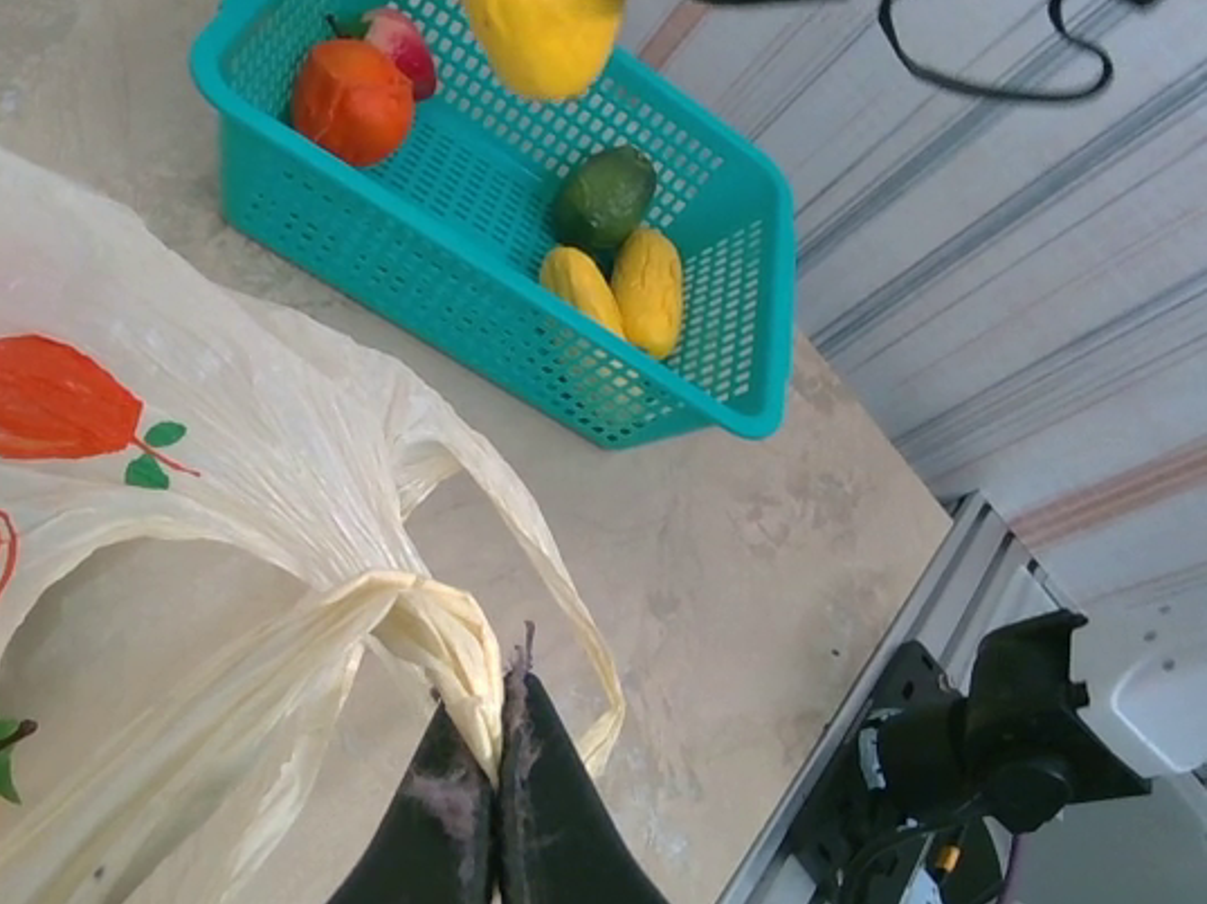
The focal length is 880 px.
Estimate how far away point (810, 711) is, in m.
0.528
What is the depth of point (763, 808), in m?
0.477
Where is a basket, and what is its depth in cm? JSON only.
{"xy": [443, 261], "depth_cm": 43.8}
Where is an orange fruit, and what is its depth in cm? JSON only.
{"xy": [354, 97], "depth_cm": 49.3}
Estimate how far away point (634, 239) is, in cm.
60.8
